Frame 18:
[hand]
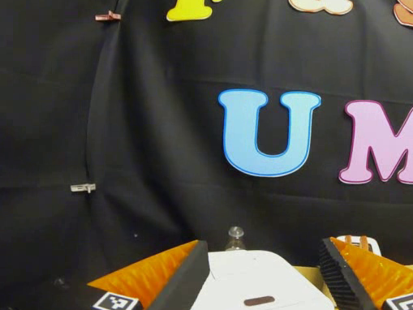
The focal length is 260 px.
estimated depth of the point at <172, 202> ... 94.2 cm
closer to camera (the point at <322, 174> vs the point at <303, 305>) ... the point at <303, 305>
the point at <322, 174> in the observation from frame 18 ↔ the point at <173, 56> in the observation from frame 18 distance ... 70.4 cm
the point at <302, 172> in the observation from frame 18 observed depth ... 79.0 cm
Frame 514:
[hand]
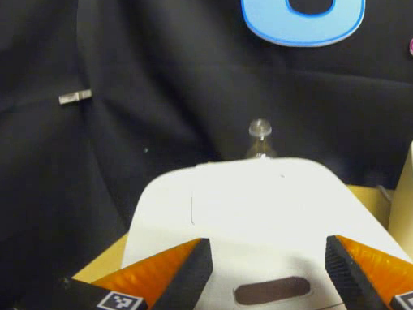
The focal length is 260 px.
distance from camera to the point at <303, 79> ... 52.3 cm
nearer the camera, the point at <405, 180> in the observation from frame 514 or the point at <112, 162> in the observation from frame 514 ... the point at <405, 180> in the observation from frame 514
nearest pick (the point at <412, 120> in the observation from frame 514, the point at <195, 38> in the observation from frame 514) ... the point at <412, 120> in the observation from frame 514
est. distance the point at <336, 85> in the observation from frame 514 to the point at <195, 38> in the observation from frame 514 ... 37.4 cm
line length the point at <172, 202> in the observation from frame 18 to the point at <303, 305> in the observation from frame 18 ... 63.7 cm
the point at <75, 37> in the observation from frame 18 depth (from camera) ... 79.8 cm
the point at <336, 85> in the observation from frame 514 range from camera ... 49.4 cm
